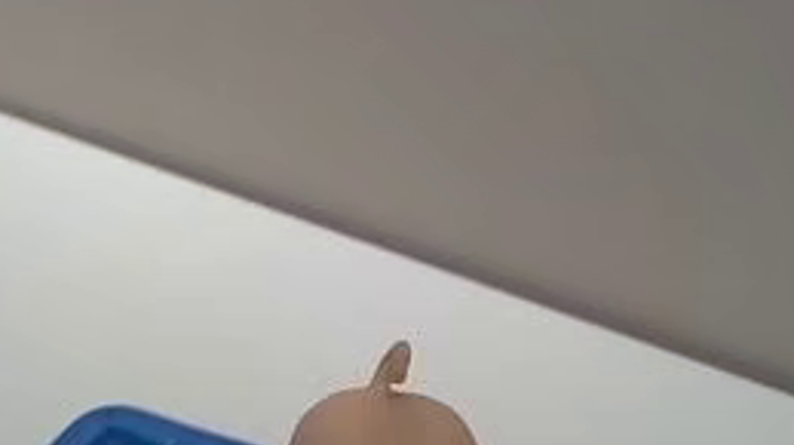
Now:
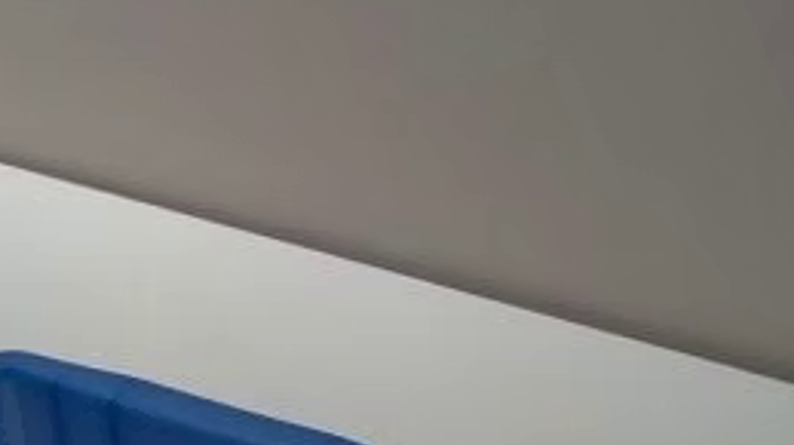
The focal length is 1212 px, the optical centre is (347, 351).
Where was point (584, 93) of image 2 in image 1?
[738, 120]
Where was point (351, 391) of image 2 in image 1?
hidden
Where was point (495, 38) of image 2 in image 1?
[642, 52]
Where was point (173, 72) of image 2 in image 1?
[265, 55]
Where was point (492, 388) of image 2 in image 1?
[614, 438]
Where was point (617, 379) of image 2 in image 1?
[748, 433]
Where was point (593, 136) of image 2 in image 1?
[742, 167]
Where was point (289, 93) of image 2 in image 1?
[397, 90]
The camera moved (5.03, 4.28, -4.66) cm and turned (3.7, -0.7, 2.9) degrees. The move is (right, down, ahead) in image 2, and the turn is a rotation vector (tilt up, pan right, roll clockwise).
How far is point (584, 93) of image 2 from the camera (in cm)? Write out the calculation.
In image 1: (738, 120)
Lens distortion: small
Without the rotation = (738, 120) rotated by (-3.7, 0.7, -2.9) degrees = (740, 180)
Shift in x = 740 - 584 = 156 px
Pixels from centre = 740 - 347 = 393 px
Depth = (focal length * move right - pixels from centre * move ahead) / shift = (1212 * 5.03 - 393 * (-4.66)) / 156 = (6096.36 - (-1831.38)) / 156 = 7927.74 / 156 = 50.8 cm
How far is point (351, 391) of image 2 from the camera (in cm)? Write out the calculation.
In image 1: hidden, so can't triangulate
Depth by eye ~ 50.7 cm
